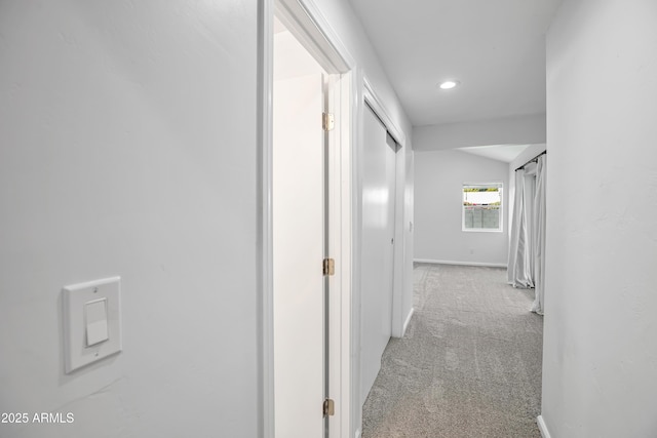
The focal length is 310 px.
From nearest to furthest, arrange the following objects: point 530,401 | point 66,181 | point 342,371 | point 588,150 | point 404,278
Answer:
point 66,181
point 588,150
point 342,371
point 530,401
point 404,278

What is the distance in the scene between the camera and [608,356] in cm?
114

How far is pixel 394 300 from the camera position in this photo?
3188mm

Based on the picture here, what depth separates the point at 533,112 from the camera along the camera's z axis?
345cm

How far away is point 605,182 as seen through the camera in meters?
1.17

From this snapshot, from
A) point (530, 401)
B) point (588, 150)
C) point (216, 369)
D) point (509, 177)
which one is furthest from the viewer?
point (509, 177)

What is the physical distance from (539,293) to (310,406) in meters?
3.65

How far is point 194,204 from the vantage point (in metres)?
0.68

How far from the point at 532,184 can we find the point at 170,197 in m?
5.87

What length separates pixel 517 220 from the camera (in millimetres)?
5531

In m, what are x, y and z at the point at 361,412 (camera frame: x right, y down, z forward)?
(0.20, 1.17, 1.87)

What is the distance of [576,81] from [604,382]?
126 centimetres

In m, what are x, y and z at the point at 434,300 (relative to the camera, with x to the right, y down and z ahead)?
(1.56, 1.19, 4.56)

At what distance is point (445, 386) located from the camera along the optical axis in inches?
91.7

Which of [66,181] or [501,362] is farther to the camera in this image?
[501,362]

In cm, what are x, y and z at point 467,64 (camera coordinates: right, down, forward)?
(104, -116, 233)

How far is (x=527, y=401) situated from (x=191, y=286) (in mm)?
2486

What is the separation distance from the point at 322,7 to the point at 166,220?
1.13 metres

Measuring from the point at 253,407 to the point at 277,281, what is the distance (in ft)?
2.75

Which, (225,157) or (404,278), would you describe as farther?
(404,278)

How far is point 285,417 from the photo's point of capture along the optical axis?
1.70 metres

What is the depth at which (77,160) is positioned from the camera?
0.47 m

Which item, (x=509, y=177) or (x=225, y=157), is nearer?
(x=225, y=157)
